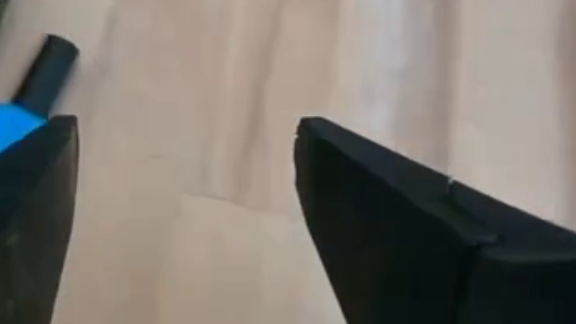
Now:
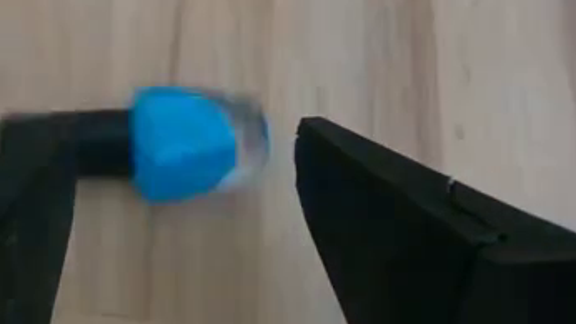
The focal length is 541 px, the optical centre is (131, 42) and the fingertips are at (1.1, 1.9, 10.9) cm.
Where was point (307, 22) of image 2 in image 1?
[363, 36]
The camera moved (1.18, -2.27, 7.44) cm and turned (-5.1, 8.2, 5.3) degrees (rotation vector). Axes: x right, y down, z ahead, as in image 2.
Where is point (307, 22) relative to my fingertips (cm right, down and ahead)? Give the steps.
In image 1: (363, 36)
Lens distortion: small
Without the rotation = (363, 36) rotated by (5.1, -8.2, -5.3) degrees = (274, -28)
Shift in y = -28 − 22 = -50 px
Pixels from centre = -28 − 42 = -70 px
Depth = (focal length × move down − pixels from centre × move ahead) / shift = (541 × (-2.27) − (-70) × 7.44) / (-50) = (-1228.07 − (-520.8)) / (-50) = -707.27 / (-50) = 14.1 cm
Right of the camera = (x − centre x) × depth / focal length = (307 − 131) × 14.1 / 541 = 4.6 cm
Down from the camera = (y − centre y) × depth / focal length = (22 − 42) × 14.1 / 541 = -0.5 cm
From the fingertips = (right, down, depth) − fingertips = (4.6, -0.5, 14.1) − (1.1, 1.9, 10.9) = (3.5, -2.4, 3.2) cm
If I closed now, would that point be between the fingertips? no
